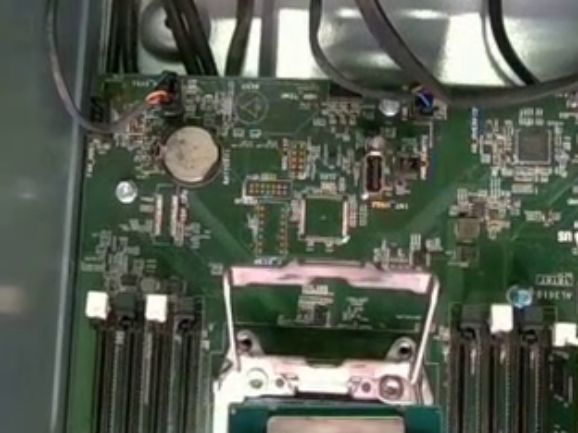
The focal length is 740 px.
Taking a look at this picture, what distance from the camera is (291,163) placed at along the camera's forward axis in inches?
10.47

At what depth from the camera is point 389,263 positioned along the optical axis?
26.7cm

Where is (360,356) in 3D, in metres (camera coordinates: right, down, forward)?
(0.025, 0.049, 0.261)

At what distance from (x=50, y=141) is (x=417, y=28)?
14.3 cm

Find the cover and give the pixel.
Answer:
(328, 276)

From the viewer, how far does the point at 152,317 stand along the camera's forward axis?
24.7 centimetres

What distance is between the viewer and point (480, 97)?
9.99 inches

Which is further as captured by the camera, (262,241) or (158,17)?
(158,17)

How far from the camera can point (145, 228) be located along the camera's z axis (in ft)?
0.875

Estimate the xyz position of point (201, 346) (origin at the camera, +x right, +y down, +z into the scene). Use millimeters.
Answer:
(-31, 46, 262)

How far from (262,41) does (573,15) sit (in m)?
0.121

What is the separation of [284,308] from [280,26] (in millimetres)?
109

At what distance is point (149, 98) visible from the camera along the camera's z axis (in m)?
0.248

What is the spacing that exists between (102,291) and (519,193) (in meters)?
0.154

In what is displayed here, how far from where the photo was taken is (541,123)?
0.264 metres

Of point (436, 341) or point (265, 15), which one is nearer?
point (436, 341)

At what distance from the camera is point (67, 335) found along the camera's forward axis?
0.858 feet
